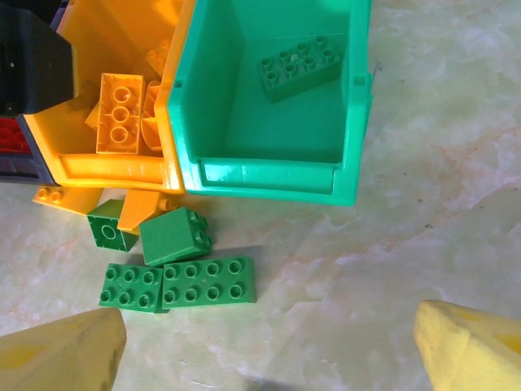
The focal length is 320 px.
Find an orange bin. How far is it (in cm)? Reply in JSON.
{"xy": [115, 36], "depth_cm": 30.6}
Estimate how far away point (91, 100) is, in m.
0.281
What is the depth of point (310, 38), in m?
0.288
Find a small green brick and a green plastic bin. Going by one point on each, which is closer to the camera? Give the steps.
Small green brick: pixel (207, 281), depth: about 21.9 cm
Green plastic bin: pixel (286, 142), depth: about 26.0 cm
Compare the depths: 21.9 < 26.0
Closer to the camera: small green brick
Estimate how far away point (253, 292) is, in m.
0.223
